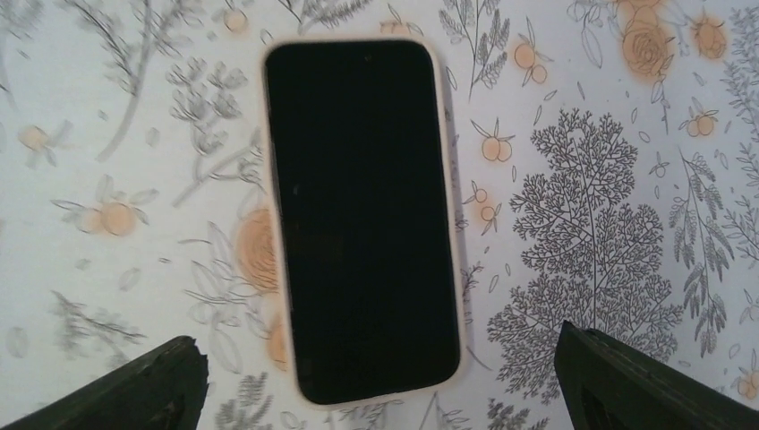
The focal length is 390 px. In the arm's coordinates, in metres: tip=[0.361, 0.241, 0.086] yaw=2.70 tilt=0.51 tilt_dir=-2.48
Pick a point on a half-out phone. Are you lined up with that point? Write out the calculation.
Half-out phone: pixel (356, 145)
Going straight down, the gripper lands at: (352, 302)
Error right in the image ≈ 0.001 m
Error up in the image ≈ 0.065 m
Image right, in the arm's axes = (cos(yaw), sin(yaw)) = (cos(2.70), sin(2.70)) = (-0.904, 0.427)
Image up, in the arm's axes = (-sin(yaw), cos(yaw)) = (-0.427, -0.904)
Move = error right × image right + error up × image up = 0.001 × (-0.904, 0.427) + 0.065 × (-0.427, -0.904) = (-0.029, -0.058) m
Target = tip + move = (0.361, 0.241) + (-0.029, -0.058) = (0.332, 0.183) m
Length of the move = √((-0.029)² + (-0.058)²) = 0.065 m
Lined up (within 0.02 m)? 0.065 ≥ 0.02, so no
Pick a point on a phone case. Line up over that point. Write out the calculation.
Phone case: pixel (314, 39)
Going straight down, the gripper lands at: (352, 302)
Error right in the image ≈ -0.015 m
Error up in the image ≈ 0.111 m
Image right, in the arm's axes = (cos(yaw), sin(yaw)) = (cos(2.70), sin(2.70)) = (-0.904, 0.427)
Image up, in the arm's axes = (-sin(yaw), cos(yaw)) = (-0.427, -0.904)
Move = error right × image right + error up × image up = -0.015 × (-0.904, 0.427) + 0.111 × (-0.427, -0.904) = (-0.034, -0.107) m
Target = tip + move = (0.361, 0.241) + (-0.034, -0.107) = (0.327, 0.134) m
Length of the move = √((-0.034)² + (-0.107)²) = 0.112 m
Lined up before moving (within 0.02 m)? 0.112 ≥ 0.02, so no
